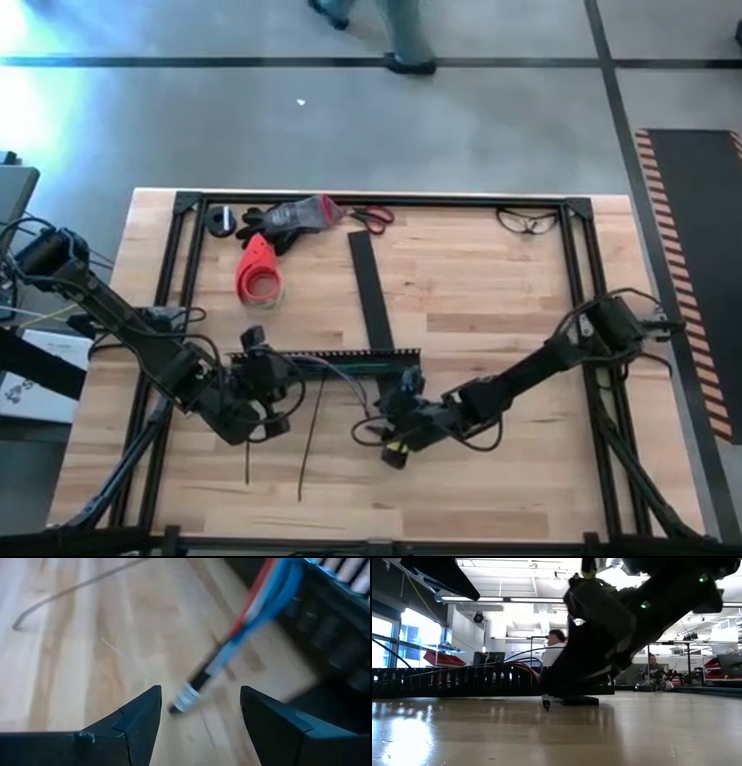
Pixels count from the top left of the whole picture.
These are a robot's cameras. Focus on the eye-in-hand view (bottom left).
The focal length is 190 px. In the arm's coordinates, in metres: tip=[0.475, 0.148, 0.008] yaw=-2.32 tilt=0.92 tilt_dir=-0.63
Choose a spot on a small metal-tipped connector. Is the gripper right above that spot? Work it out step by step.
Small metal-tipped connector: pixel (186, 696)
Going straight down, the gripper lands at: (204, 704)
Error right in the image ≈ -0.010 m
Error up in the image ≈ 0.002 m
Image right, in the arm's axes = (cos(yaw), sin(yaw)) = (cos(-2.32), sin(-2.32)) = (-0.681, -0.732)
Image up, in the arm's axes = (-sin(yaw), cos(yaw)) = (0.732, -0.681)
Move = error right · image right + error up · image up = -0.010 · (-0.681, -0.732) + 0.002 · (0.732, -0.681) = (0.008, 0.006) m
Target = tip + move = (0.475, 0.148) + (0.008, 0.006) = (0.483, 0.154) m
Distance to move = √(0.008² + 0.006²) = 0.010 m
Lined up (within 0.02 m)? 0.010 < 0.02, so yes
